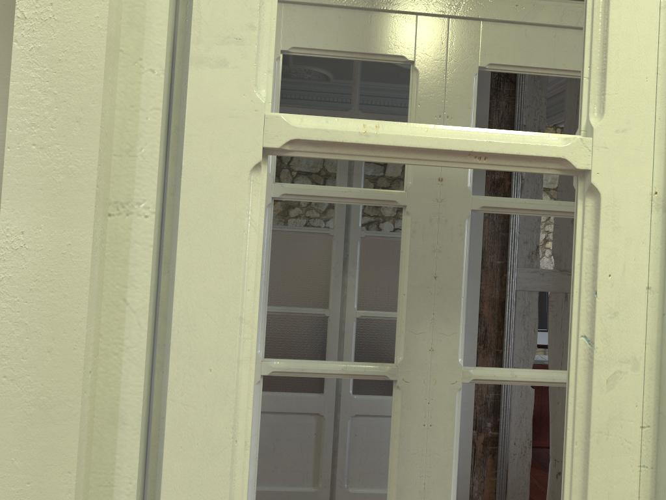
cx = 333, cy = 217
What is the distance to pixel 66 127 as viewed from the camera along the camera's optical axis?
20.3 inches

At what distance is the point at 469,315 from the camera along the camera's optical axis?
301 centimetres

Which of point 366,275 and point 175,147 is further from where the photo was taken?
point 366,275

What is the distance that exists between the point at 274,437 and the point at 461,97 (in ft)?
6.97

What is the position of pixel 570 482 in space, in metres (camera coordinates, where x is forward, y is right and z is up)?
(0.60, 0.25, -0.28)

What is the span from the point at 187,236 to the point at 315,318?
7.99ft

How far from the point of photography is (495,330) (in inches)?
119

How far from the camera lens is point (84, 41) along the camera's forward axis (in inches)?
20.4

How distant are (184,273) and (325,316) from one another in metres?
2.43

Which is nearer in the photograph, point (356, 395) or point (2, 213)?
point (2, 213)

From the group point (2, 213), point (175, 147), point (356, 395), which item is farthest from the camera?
point (356, 395)

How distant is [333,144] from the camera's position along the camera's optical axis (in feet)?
1.90

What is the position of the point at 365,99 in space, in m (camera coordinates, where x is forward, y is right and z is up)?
(2.99, 0.17, 0.61)

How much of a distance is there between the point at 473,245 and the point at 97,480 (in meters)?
2.65

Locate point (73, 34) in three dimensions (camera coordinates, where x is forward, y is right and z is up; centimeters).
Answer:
(52, -23, 17)

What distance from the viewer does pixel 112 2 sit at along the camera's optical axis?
20.9 inches

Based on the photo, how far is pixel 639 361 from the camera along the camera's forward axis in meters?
0.60

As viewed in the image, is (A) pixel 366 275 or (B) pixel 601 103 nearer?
(B) pixel 601 103

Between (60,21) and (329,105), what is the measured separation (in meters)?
2.50

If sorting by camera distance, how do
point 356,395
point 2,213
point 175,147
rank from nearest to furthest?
point 2,213 → point 175,147 → point 356,395

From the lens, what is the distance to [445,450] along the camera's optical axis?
4.73 ft

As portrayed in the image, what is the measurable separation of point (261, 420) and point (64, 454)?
254cm

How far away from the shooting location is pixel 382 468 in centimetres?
296
